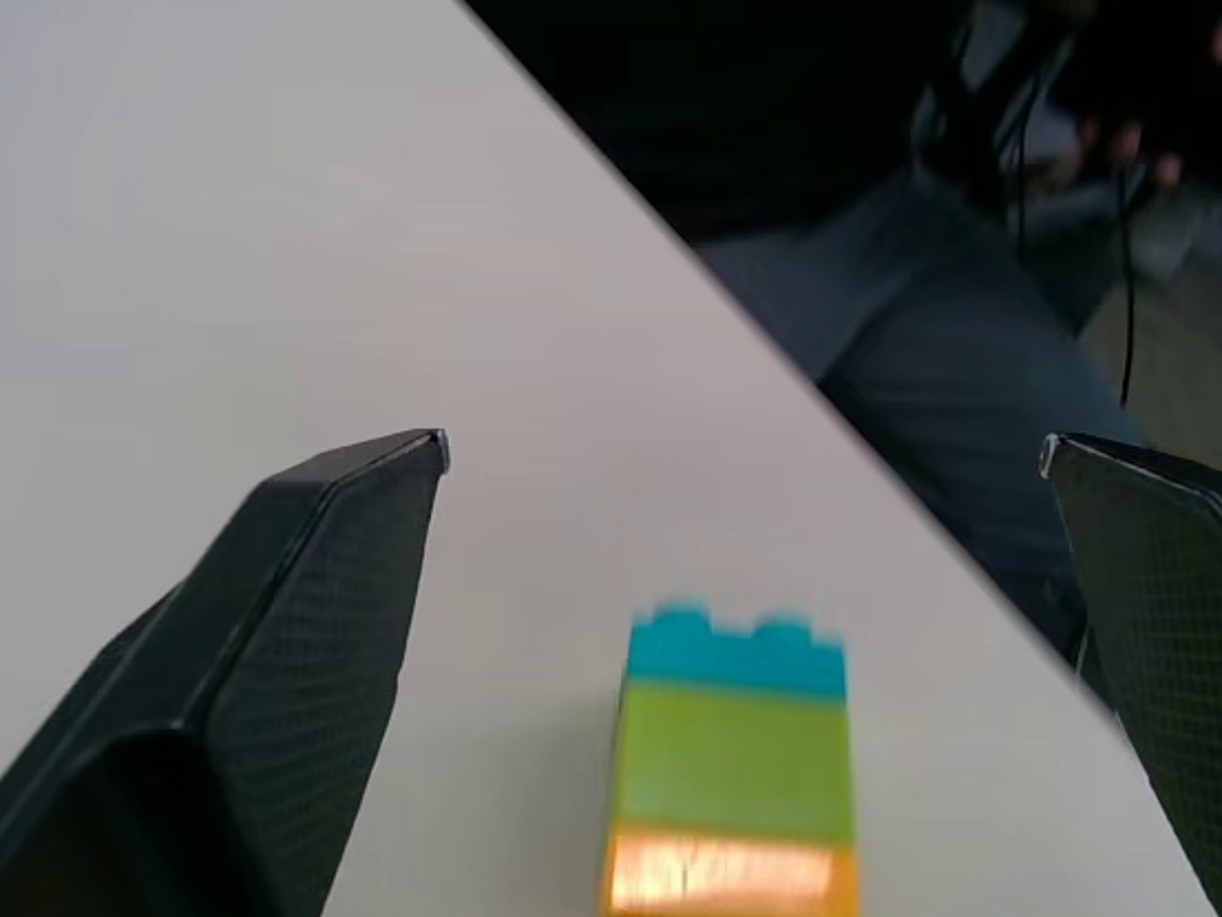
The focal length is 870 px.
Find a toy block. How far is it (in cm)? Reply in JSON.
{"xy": [730, 798], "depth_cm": 11.1}
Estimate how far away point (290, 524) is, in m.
0.069
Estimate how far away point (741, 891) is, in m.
0.105
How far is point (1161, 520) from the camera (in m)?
0.080
